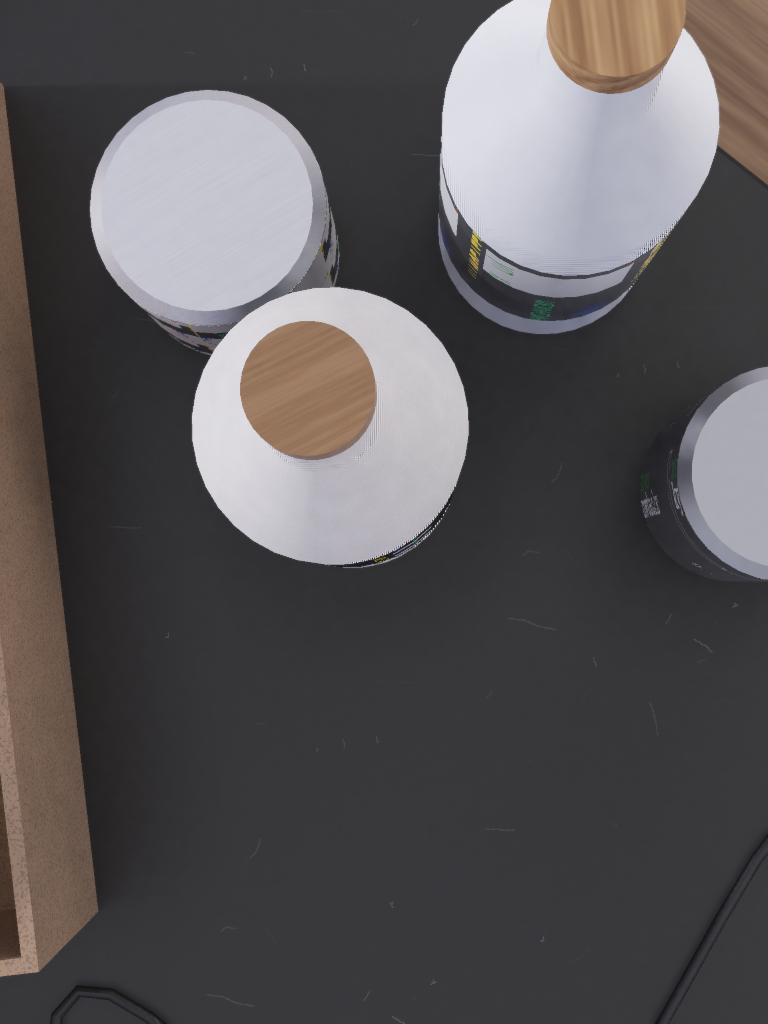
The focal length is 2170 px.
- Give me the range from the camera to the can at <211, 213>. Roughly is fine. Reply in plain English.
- Maybe 0.67 metres.
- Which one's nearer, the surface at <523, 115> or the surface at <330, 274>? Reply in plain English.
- Pretty sure it's the surface at <523, 115>.
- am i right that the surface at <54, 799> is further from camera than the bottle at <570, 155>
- Yes
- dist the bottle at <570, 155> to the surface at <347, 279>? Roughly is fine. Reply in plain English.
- It comes to 0.24 metres.
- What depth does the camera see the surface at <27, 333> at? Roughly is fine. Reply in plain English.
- The depth is 0.77 metres.
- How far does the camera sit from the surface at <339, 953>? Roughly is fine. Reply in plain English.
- That's 0.78 metres.
